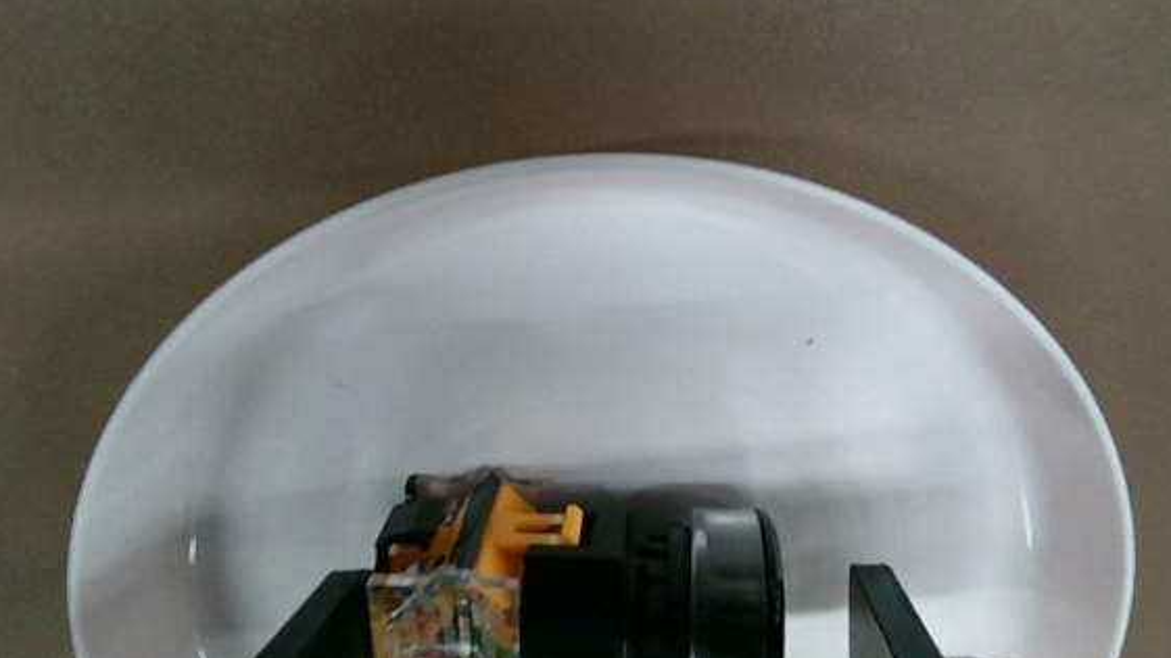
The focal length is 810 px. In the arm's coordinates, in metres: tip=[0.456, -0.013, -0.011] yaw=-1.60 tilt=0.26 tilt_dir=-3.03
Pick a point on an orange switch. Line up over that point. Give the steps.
Orange switch: at (566, 615)
Spot straight below the gripper: (610, 581)
Error right in the picture ≈ -0.006 m
Error up in the picture ≈ 0.022 m, after correcting for the viewing angle (in raw pixels, the point is below the landing spot)
Picture right, in the arm's axes = (cos(yaw), sin(yaw)) = (cos(-1.60), sin(-1.60)) = (-0.029, -1.000)
Picture up, in the arm's axes = (-sin(yaw), cos(yaw)) = (1.000, -0.029)
Move = error right × picture right + error up × picture up = -0.006 × (-0.029, -1.000) + 0.022 × (1.000, -0.029) = (0.022, 0.005) m
Goal = tip + move = (0.456, -0.013) + (0.022, 0.005) = (0.478, -0.008) m
Length of the move = √(0.022² + 0.005²) = 0.023 m
Lined up to begin with (within 0.02 m)? 0.023 ≥ 0.02, so no
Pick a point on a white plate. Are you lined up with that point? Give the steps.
White plate: at (618, 306)
Spot straight below the gripper: (610, 581)
Error right in the picture ≈ 0.004 m
Error up in the picture ≈ 0.063 m
Picture right, in the arm's axes = (cos(yaw), sin(yaw)) = (cos(-1.60), sin(-1.60)) = (-0.029, -1.000)
Picture up, in the arm's axes = (-sin(yaw), cos(yaw)) = (1.000, -0.029)
Move = error right × picture right + error up × picture up = 0.004 × (-0.029, -1.000) + 0.063 × (1.000, -0.029) = (0.063, -0.006) m
Goal = tip + move = (0.456, -0.013) + (0.063, -0.006) = (0.519, -0.019) m
Length of the move = √(0.063² + (-0.006)²) = 0.063 m
Lined up (within 0.02 m)? 0.063 ≥ 0.02, so no
